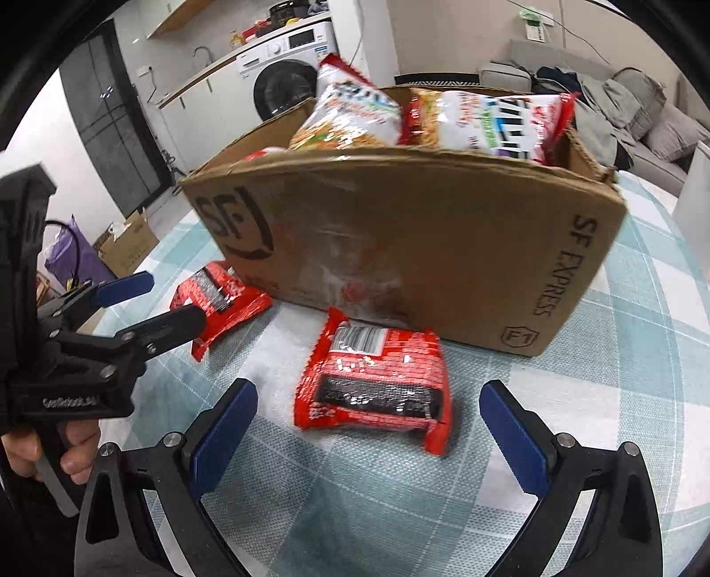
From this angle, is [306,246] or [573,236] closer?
[573,236]

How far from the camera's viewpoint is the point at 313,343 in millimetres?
158

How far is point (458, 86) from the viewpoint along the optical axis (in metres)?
0.140

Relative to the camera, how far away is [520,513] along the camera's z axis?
82 mm

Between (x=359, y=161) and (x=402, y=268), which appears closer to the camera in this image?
(x=359, y=161)

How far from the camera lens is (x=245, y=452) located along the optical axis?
0.122 meters

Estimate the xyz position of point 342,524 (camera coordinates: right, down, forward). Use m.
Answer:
(-0.012, 0.099, 0.095)

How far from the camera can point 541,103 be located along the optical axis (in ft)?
0.250

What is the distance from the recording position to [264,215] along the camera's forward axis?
0.358 feet

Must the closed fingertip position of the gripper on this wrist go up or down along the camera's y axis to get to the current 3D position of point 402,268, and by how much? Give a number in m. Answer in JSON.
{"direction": "up", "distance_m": 0.052}

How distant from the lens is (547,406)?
0.110 metres

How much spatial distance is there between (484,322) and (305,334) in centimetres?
10.3

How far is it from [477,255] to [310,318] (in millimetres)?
114

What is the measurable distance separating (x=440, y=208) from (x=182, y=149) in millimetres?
2738

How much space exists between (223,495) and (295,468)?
0.049 metres

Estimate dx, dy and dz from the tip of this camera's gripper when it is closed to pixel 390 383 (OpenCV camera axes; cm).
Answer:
(0.8, -0.6, -2.3)

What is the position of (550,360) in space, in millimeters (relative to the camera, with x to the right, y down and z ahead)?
(100, 29, 123)

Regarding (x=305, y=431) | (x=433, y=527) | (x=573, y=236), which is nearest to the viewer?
(x=573, y=236)

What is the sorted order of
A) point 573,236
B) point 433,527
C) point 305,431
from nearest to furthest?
point 573,236
point 433,527
point 305,431

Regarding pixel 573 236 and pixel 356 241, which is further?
pixel 356 241

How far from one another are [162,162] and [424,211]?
2736 mm

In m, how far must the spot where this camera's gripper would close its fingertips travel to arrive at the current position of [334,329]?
0.031

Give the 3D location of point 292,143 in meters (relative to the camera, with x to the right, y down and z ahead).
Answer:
(-0.035, -0.076, 0.106)

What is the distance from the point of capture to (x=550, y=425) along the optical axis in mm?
104

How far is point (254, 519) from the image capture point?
3.85 inches

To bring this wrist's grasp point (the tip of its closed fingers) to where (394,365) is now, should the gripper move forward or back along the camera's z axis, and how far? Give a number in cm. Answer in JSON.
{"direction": "back", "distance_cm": 2.0}

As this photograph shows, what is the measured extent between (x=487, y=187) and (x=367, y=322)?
0.105 metres
